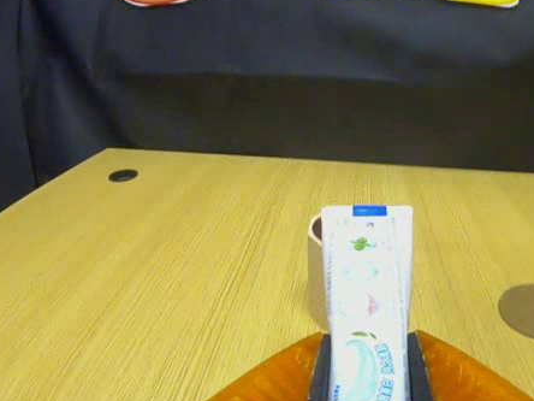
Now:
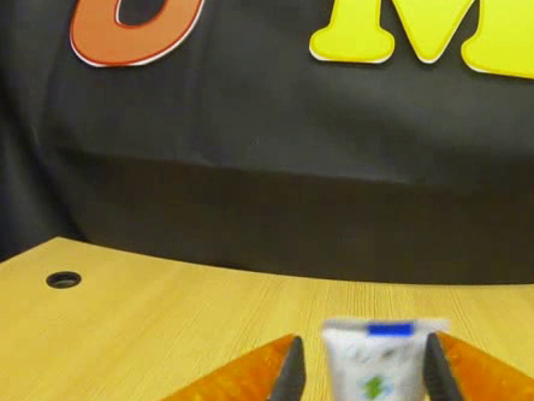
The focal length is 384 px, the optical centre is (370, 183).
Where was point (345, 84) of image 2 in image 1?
[347, 10]
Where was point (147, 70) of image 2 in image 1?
[186, 6]
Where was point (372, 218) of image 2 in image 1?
[368, 111]
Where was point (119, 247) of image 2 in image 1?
[163, 148]
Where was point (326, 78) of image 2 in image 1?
[332, 6]
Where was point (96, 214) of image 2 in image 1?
[144, 121]
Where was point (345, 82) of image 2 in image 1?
[347, 9]
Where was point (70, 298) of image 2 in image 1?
[125, 192]
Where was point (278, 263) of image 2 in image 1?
[296, 148]
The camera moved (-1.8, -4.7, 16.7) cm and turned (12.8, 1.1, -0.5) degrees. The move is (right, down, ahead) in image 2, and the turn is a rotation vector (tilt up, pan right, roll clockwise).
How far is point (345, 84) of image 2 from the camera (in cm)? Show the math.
Same point in image 1: (347, 10)
Lens distortion: too large to triangulate
Depth: about 48.2 cm
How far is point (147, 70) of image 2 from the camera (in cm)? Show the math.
Same point in image 1: (186, 6)
Lens distortion: too large to triangulate
Depth: about 46.8 cm
